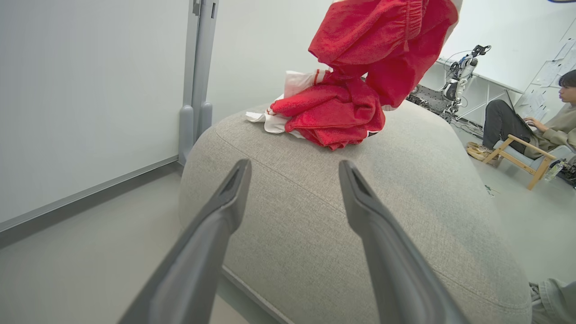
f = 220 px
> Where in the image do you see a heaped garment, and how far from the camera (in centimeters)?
column 331, row 115, 32.2 centimetres
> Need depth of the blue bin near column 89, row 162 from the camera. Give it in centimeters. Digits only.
Not visible
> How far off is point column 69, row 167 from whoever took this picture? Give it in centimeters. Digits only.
41.7
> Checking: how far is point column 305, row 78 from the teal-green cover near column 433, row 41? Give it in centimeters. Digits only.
Not in view
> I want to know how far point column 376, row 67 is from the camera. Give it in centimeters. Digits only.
29.8
